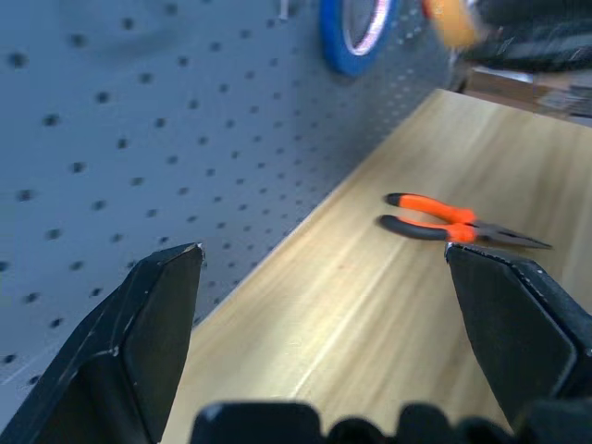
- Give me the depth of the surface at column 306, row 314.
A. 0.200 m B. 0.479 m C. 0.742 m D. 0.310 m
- D.
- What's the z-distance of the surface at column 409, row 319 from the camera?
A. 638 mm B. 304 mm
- B.
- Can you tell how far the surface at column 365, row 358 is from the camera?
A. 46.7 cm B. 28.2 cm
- B.
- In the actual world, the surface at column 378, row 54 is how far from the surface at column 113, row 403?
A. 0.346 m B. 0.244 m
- A.
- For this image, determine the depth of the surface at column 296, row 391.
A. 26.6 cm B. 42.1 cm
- A.
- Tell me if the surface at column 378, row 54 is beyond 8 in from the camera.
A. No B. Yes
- B.
